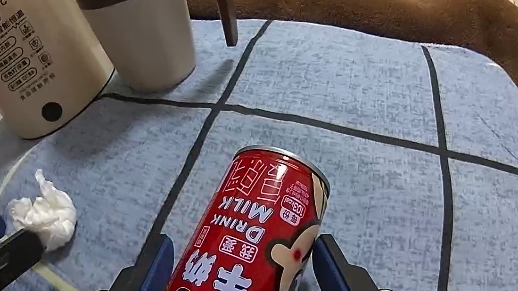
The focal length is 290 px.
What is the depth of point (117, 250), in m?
0.16
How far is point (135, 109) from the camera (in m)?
0.22
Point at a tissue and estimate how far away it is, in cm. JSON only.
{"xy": [50, 216], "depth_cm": 14.6}
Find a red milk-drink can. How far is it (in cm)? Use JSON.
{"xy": [238, 271], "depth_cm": 9.8}
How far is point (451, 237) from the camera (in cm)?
12.8
